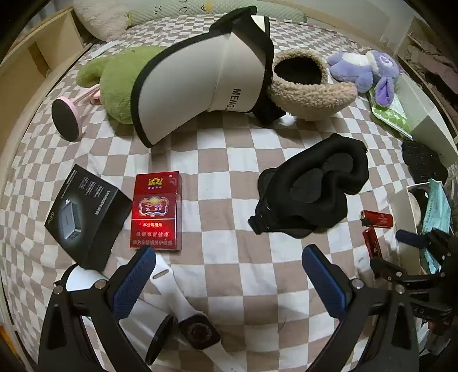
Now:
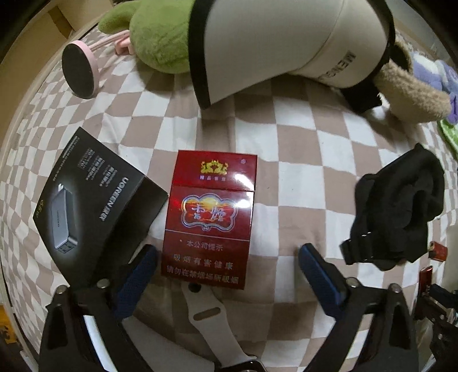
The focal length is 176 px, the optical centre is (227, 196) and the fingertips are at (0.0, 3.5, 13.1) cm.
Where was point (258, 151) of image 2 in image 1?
[185, 169]
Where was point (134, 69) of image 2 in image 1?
[105, 119]
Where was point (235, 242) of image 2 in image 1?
[168, 220]
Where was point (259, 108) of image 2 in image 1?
[187, 140]
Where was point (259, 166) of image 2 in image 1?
[184, 177]
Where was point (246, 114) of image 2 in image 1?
[178, 146]
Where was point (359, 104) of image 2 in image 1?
[265, 119]
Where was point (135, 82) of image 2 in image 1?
[108, 129]
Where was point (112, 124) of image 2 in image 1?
[95, 161]
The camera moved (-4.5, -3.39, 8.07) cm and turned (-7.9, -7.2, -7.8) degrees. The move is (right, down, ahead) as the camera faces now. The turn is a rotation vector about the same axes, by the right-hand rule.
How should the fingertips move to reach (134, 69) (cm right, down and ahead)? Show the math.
Match in image 1: (105, 119)
Lens distortion: too large to triangulate
Depth ~ 16.7 cm
Right of the camera ~ -12.6 cm
Down from the camera ~ -17.2 cm
From the fingertips = (right, down, depth) - fingertips = (-12.6, -17.2, 16.7) - (0.0, 3.5, 13.1) = (-12.6, -20.7, 3.6) cm
Would the fingertips close on that exact spot? no
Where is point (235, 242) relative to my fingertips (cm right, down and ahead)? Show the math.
Match in image 1: (168, 220)
Lens distortion: small
Corrected for the turn = (168, 220) rotated by (7.9, 7.2, 7.8) degrees = (191, 189)
Parallax in y = 189 - 242 = -53 px
Pixels from centre = 189 - 196 = -7 px
Depth = (focal length * move down - pixels from centre * move ahead) / parallax = (176 * (-3.39) - (-7) * 8.07) / (-53) = (-596.64 - (-56.49)) / (-53) = -540.15 / (-53) = 10.2 cm
Right of the camera = (x - centre x) * depth / focal length = (235 - 227) * 10.2 / 176 = 0.5 cm
Down from the camera = (y - centre y) * depth / focal length = (242 - 196) * 10.2 / 176 = 2.7 cm
From the fingertips = (right, down, depth) - fingertips = (0.5, 2.7, 10.2) - (0.0, 3.5, 13.1) = (0.5, -0.8, -2.9) cm
Would the fingertips close on that exact spot? maybe
